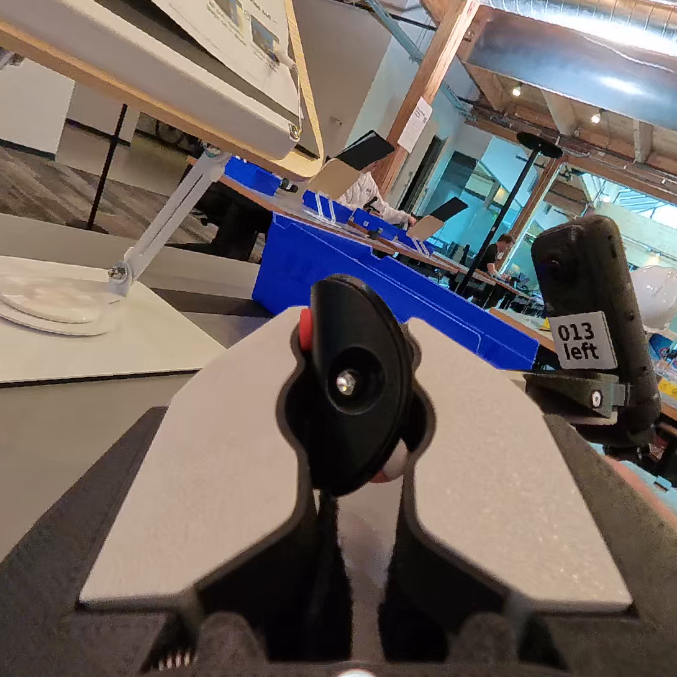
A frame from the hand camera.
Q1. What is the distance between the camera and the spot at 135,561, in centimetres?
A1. 6.6 cm.

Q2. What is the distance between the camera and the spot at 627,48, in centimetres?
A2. 387.8 cm.

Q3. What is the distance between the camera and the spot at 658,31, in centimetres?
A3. 331.2 cm.

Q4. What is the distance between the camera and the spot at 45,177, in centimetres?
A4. 390.4 cm.

